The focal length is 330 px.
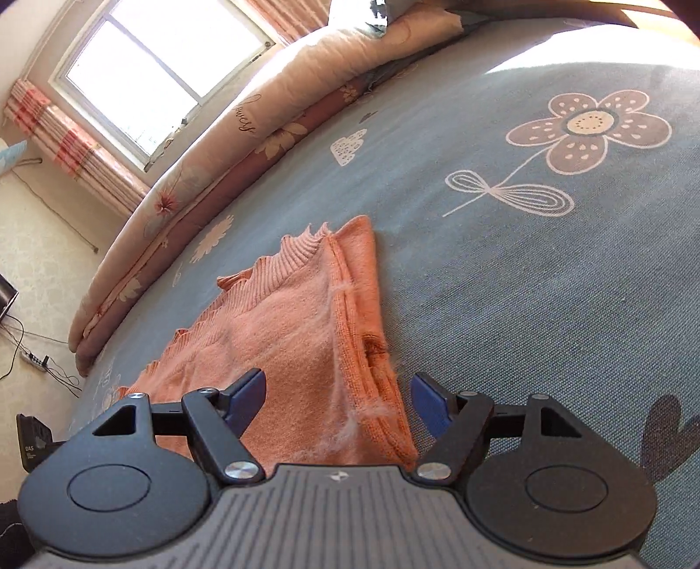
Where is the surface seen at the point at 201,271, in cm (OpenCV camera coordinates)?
(-27.0, -5.9, 60.0)

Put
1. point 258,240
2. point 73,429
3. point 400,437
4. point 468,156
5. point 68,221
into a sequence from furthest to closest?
point 68,221
point 73,429
point 258,240
point 468,156
point 400,437

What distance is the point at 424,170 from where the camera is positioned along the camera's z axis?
0.30m

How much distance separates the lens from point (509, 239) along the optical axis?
18.8 centimetres

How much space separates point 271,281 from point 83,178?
2710 millimetres

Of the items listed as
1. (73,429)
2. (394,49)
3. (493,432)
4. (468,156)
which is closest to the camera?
(493,432)

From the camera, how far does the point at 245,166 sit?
2.551 ft

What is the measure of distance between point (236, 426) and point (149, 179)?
2741 millimetres

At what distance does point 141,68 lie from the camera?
1652 millimetres

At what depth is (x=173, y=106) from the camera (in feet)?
6.33

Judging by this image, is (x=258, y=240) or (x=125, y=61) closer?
(x=258, y=240)

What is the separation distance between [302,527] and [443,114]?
432 mm

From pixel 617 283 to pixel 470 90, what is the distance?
1.175ft

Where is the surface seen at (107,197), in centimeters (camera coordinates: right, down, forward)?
(-185.5, -83.5, 203.7)

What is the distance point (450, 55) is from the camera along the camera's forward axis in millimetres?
494

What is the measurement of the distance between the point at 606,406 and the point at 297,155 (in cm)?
70.6

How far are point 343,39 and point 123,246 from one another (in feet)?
2.89

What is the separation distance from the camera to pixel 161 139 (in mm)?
2084

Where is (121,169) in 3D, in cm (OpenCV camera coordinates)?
(-169.2, -102.6, 197.7)

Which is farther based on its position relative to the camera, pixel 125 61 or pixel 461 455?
pixel 125 61

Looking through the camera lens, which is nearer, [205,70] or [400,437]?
[400,437]

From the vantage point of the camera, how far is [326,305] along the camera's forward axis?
22.7 centimetres

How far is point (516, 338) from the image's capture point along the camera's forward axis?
15.0cm
